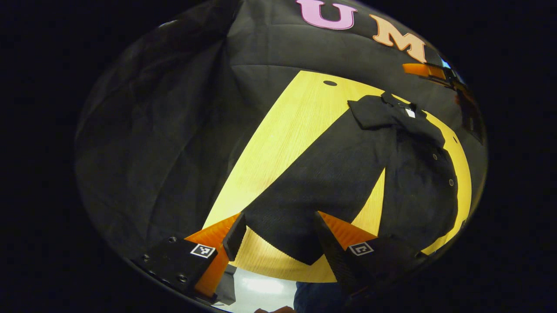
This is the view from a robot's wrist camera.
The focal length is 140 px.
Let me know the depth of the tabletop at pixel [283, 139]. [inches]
9.8 in
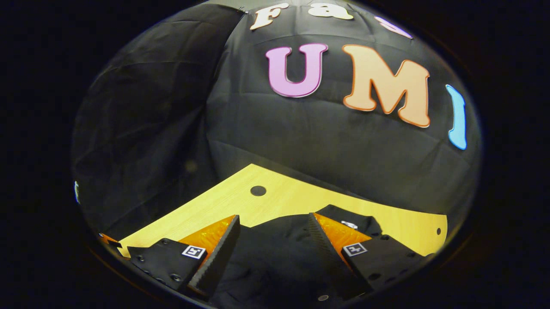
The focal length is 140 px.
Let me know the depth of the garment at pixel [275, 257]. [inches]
8.7 in
